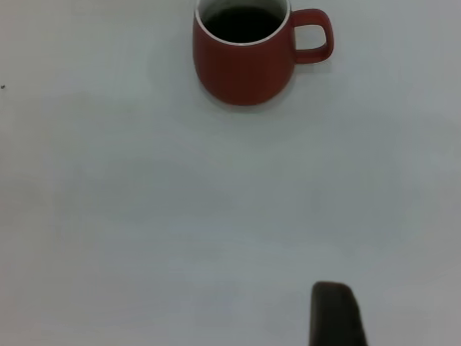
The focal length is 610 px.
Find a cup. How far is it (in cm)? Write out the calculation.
Location: (244, 73)
Opposite edges: (196, 72), (290, 6)
Span in pixels = √((290 - 196)² + (72 - 6)²) = 115 px
Real span ≈ 10.2 cm
Distance from the camera = focal length × real span / span in pixels = 610 × 10.2 / 115 = 54.1 cm
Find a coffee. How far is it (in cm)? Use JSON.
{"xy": [239, 23], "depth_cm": 56.6}
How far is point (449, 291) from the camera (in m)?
0.475
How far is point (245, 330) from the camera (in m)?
0.462
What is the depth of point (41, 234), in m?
0.504
